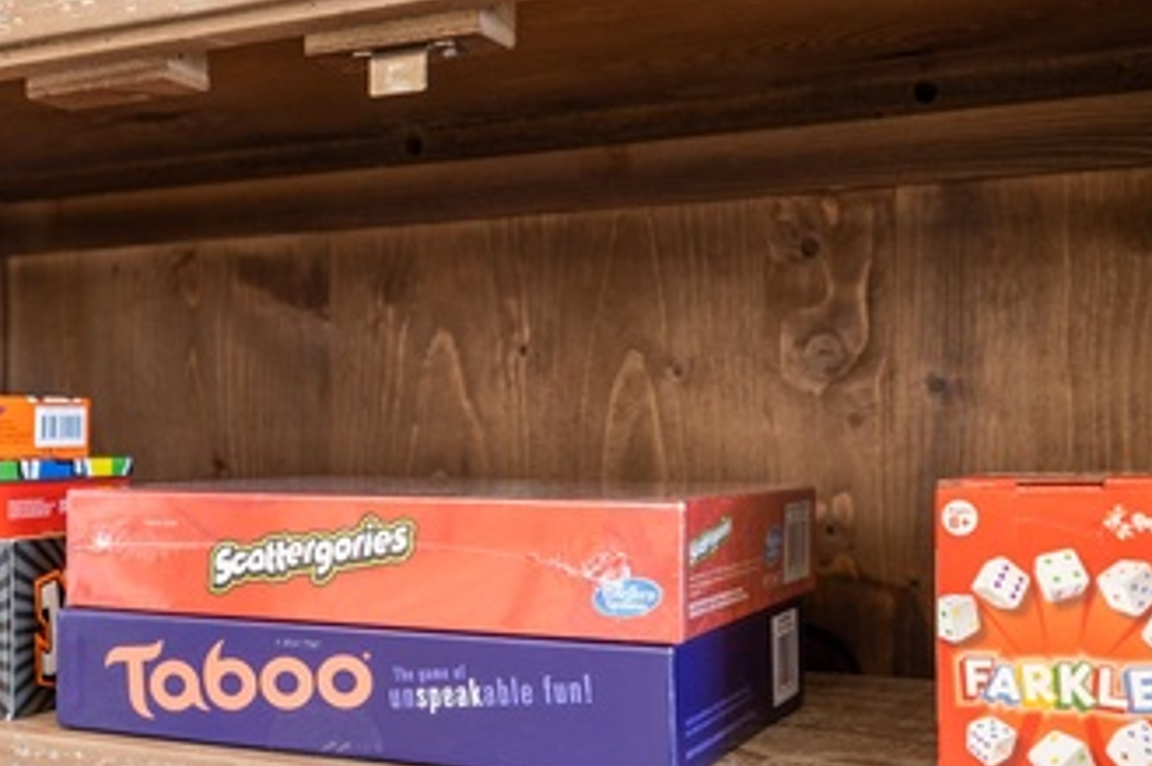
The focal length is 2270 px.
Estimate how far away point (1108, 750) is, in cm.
84.1
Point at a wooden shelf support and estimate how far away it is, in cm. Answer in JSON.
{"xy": [124, 82], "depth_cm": 97.0}
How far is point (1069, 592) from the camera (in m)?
0.84
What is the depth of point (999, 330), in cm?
113.8
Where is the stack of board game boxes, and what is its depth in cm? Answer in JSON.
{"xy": [442, 620], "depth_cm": 94.0}
